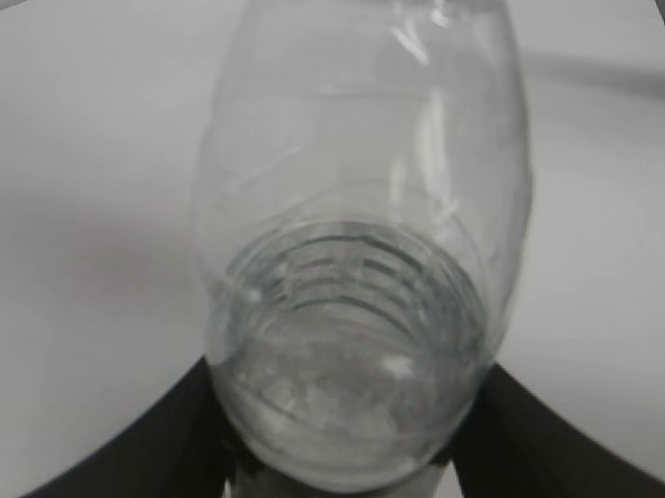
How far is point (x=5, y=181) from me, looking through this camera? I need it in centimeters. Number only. 23.4
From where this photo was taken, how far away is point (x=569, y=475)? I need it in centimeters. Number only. 6.9
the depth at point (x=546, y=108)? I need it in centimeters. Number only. 33.1
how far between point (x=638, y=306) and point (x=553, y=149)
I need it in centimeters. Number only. 11.5
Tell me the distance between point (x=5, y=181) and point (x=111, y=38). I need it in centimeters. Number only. 14.9
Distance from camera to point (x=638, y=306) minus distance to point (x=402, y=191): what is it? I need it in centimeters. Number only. -4.4
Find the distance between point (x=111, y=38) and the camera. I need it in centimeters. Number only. 34.0
